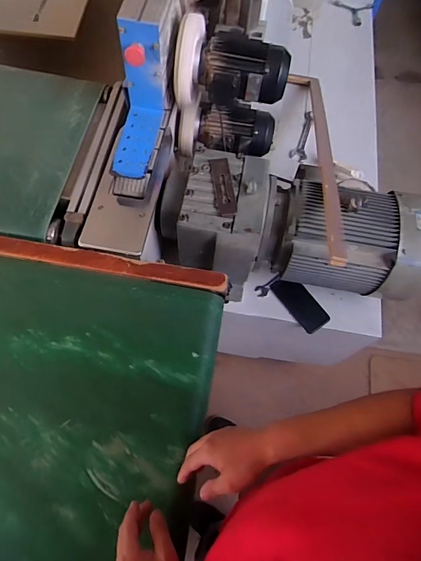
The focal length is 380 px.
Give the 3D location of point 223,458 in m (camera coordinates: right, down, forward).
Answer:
(0.018, 0.237, 0.502)

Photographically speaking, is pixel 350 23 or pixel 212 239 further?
pixel 350 23

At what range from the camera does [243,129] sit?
3.528 feet

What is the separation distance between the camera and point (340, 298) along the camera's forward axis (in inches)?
45.91

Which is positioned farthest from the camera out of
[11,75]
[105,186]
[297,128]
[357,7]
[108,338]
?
[357,7]

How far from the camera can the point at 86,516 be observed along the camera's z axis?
597mm

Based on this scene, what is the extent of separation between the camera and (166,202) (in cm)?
94.4

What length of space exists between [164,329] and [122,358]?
9.6cm

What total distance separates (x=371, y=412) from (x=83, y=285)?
566 mm

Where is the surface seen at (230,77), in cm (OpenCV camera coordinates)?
(4.7, -46.5, 86.3)

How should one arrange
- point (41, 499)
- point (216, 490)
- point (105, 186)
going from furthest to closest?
1. point (105, 186)
2. point (41, 499)
3. point (216, 490)

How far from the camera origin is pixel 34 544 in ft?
1.898

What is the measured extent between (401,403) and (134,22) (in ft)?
2.648

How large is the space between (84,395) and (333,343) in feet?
4.589

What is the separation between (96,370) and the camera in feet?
2.266

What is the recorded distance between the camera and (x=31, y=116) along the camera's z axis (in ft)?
3.179

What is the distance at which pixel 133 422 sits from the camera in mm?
659

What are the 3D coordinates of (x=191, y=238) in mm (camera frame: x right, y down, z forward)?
(-48, -103, 931)

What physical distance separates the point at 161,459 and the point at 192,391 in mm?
124

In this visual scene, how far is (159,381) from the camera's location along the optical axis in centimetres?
69.4

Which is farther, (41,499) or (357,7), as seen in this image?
(357,7)

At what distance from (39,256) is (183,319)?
1.081ft

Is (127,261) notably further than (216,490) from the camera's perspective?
Yes
